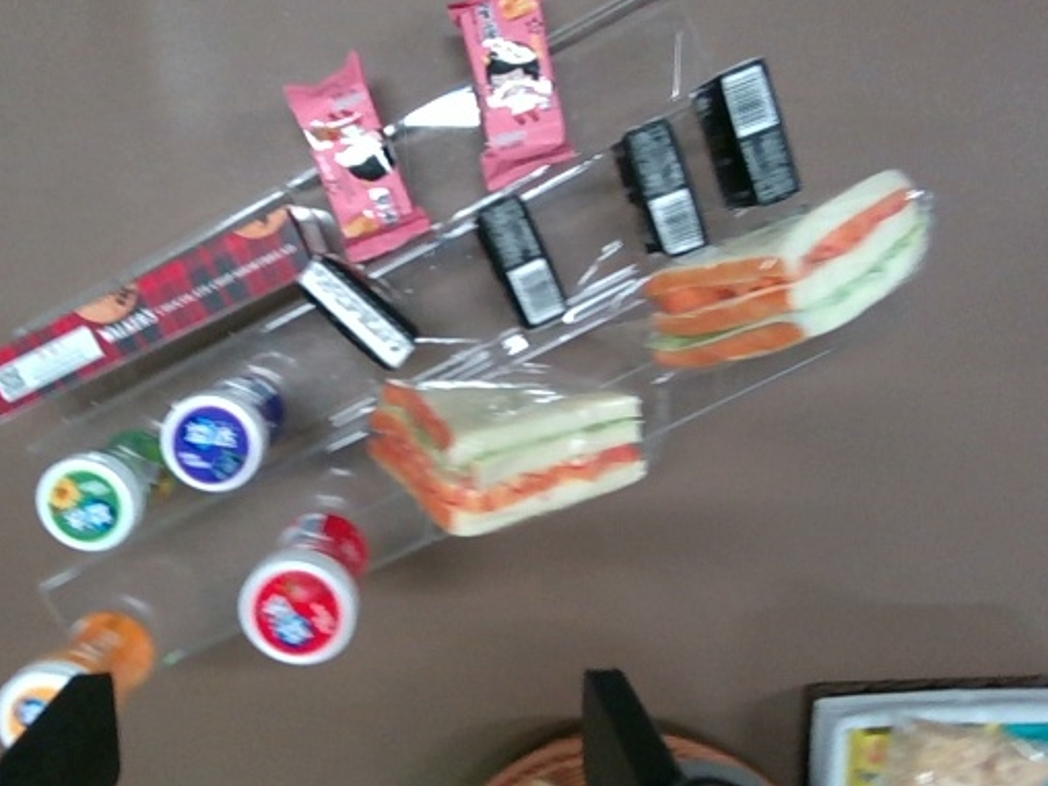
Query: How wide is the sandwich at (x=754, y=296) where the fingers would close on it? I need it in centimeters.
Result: approx. 5.0 centimeters
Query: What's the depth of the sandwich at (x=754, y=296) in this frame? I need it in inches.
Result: approx. 13.4 inches
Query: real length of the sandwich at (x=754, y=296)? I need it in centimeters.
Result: approx. 14.4 centimeters
